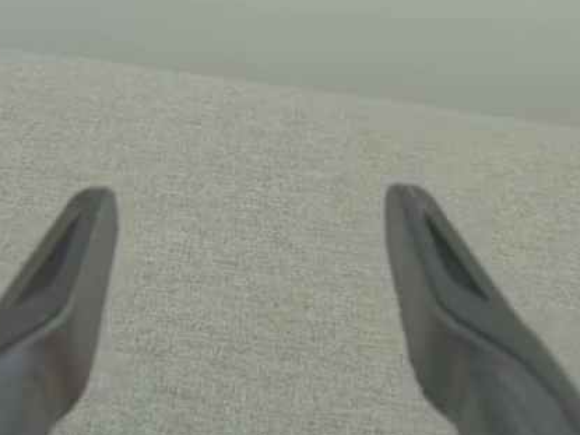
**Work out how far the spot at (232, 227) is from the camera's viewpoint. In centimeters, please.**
31.8 centimeters

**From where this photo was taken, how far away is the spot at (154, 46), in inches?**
27.4 inches

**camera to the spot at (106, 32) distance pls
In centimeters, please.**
68.7 centimeters

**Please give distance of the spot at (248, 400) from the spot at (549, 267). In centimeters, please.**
16.7 centimeters

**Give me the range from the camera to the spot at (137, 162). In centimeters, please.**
34.7 centimeters

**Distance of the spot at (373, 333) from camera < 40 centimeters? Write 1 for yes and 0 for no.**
1

